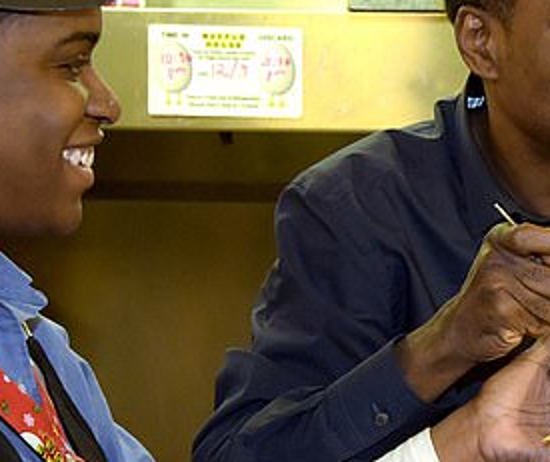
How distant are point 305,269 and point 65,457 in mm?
708

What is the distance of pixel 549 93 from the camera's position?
213cm

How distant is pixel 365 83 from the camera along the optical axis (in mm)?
3094

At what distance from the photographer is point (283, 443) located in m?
2.09

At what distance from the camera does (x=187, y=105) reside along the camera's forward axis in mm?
3093

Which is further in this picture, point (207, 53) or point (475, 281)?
point (207, 53)

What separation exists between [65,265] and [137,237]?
15 cm

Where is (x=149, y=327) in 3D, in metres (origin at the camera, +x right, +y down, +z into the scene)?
(-0.24, 0.18, 3.65)

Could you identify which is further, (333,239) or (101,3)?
(333,239)

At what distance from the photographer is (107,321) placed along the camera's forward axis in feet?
12.0

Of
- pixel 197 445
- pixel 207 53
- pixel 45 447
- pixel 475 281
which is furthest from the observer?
pixel 207 53

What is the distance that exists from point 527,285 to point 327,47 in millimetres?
1308

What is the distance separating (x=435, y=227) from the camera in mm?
2196

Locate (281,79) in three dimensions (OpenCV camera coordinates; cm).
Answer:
(1, -25, 310)

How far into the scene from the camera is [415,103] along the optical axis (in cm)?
310

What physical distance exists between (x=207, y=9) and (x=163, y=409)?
0.80 meters

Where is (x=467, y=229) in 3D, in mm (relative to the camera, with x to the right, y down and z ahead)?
(223, -2, 2211)

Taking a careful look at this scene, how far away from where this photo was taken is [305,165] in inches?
142

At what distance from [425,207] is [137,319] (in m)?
1.52

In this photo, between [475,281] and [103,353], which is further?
[103,353]

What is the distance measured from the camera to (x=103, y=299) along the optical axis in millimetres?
3657

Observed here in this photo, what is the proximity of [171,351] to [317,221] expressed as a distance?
4.86 feet

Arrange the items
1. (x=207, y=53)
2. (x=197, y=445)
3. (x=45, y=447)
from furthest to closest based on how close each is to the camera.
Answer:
(x=207, y=53) → (x=197, y=445) → (x=45, y=447)
